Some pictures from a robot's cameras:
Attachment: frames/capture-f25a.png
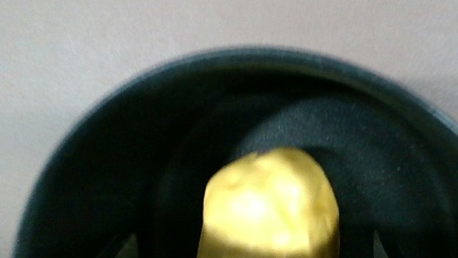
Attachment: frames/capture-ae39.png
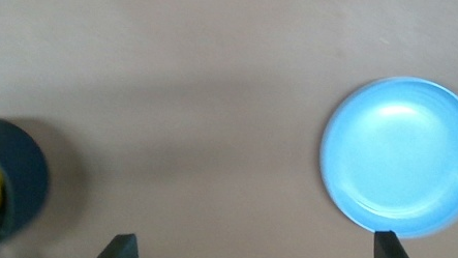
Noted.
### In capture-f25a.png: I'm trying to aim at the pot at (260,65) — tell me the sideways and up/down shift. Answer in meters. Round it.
right: 0.00 m and up: 0.07 m

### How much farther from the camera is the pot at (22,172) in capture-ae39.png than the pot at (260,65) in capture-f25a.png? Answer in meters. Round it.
0.31 m

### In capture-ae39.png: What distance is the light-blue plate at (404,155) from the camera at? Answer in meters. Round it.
about 0.50 m

